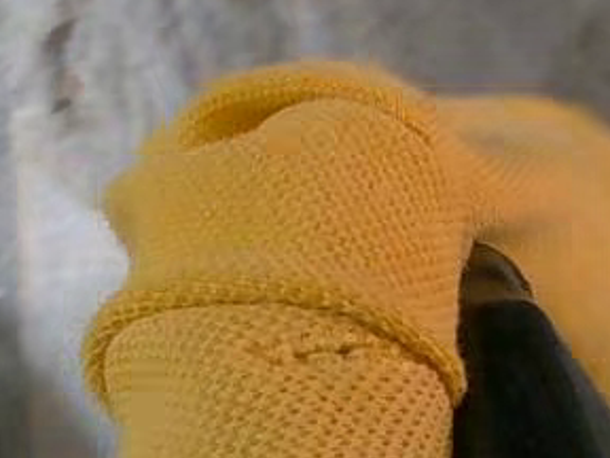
Question: quick q: the surface at x=464, y=439 under 3 cm from the cam?
(A) Yes
(B) No
Answer: (B) No

Question: Quick sanity check: the surface at x=30, y=350 more than 200 cm out from the camera?
(A) No
(B) Yes
Answer: (A) No

Question: Is the distance from the camera to the surface at x=140, y=24 greater than the distance to the surface at x=329, y=138?
(A) No
(B) Yes
Answer: (B) Yes

Question: From this vantage point, how far off is the yellow knit cloth seen at x=301, y=406?
(A) 8 cm
(B) 6 cm
Answer: (B) 6 cm

